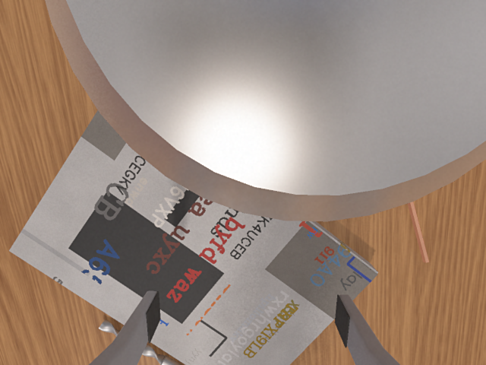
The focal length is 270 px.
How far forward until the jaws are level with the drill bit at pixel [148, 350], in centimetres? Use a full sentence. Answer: The approach depth from the fingertips to the drill bit at pixel [148, 350] is about 4.0 centimetres.
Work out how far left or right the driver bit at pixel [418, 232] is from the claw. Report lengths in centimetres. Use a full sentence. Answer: The left/right displacement of the driver bit at pixel [418, 232] relative to the tool tip is 10.1 centimetres to the right.
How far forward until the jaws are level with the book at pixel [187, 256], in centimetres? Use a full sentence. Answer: The forward offset of the book at pixel [187, 256] from the gripper's fingertips along the tool axis is 3.4 centimetres.
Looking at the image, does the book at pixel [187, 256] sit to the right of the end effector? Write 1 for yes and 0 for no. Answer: 0
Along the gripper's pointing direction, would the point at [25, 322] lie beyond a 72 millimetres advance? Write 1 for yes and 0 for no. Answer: 0
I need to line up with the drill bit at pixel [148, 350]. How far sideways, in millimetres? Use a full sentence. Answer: With respect to the gripper tips, the lateral displacement of the drill bit at pixel [148, 350] is 66 millimetres to the left.
